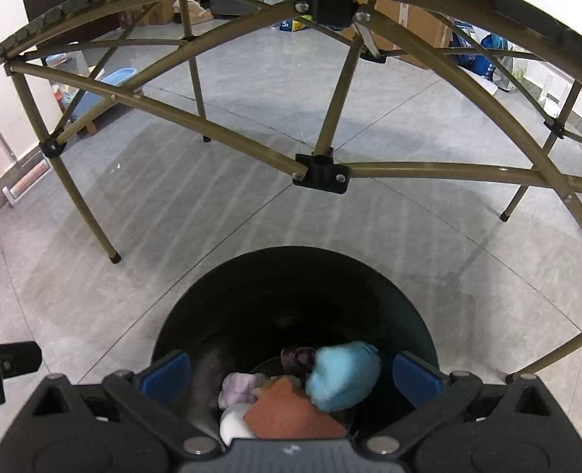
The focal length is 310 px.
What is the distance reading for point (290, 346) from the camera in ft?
1.37

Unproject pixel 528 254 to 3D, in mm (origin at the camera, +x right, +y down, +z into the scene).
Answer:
(594, 22, 618)

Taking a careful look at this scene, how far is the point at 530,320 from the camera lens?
0.51 meters

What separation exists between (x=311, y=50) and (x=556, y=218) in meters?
1.31

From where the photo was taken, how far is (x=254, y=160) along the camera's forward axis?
78.3 cm

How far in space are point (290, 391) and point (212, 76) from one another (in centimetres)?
124.9

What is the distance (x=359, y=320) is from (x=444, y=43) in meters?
1.73

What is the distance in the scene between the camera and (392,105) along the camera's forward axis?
1008mm

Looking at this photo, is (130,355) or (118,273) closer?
(130,355)

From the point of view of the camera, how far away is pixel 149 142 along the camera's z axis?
2.841 feet

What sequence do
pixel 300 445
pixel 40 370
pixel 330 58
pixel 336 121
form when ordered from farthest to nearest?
1. pixel 330 58
2. pixel 40 370
3. pixel 336 121
4. pixel 300 445

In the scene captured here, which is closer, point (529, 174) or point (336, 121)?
point (529, 174)

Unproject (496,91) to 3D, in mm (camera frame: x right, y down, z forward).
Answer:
(1091, -835, 1287)

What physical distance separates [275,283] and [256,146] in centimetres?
12.9

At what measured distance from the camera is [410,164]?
24.3 centimetres

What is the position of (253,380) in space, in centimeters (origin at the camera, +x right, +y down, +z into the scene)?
(-5.1, 18.9, 37.8)

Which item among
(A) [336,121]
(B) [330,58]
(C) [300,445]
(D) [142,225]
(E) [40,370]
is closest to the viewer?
(C) [300,445]

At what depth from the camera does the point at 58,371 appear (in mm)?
441

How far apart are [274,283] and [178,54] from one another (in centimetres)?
23.0

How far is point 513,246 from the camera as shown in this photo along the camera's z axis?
2.074 feet

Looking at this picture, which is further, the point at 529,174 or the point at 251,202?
the point at 251,202

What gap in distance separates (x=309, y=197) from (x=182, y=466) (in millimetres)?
671

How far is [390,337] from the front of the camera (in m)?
0.27
